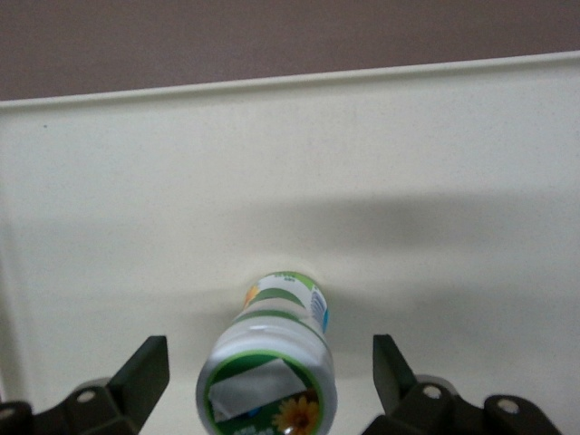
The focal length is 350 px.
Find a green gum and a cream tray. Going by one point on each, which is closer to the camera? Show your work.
Green gum: at (268, 371), depth ≈ 12.2 cm
Cream tray: at (408, 181), depth ≈ 19.7 cm
Comparison: 12.2 < 19.7
Closer to the camera: green gum
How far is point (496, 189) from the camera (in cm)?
19.4
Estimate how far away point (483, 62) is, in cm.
18.4
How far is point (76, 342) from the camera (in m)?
0.228
